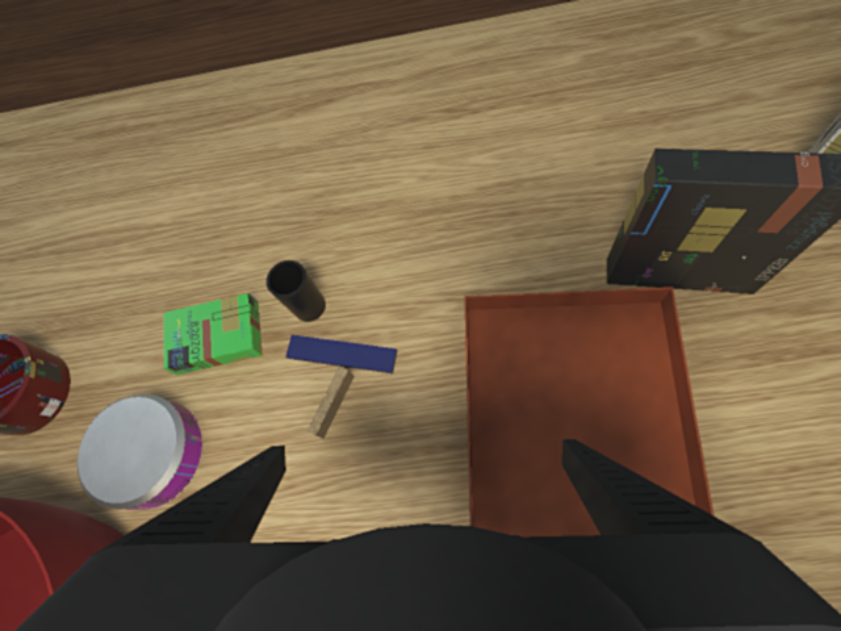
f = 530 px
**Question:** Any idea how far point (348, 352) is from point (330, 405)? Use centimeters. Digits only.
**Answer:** 4.9

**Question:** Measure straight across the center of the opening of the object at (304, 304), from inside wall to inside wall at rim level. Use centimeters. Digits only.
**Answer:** 2.7

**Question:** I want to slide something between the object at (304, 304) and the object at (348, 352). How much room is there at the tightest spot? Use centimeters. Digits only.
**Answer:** 1.4

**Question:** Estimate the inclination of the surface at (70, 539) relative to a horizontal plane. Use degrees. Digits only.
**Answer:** 88

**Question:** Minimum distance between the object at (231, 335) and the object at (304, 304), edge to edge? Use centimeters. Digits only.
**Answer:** 2.9

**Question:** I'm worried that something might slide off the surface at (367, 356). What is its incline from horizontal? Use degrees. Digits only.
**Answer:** 0

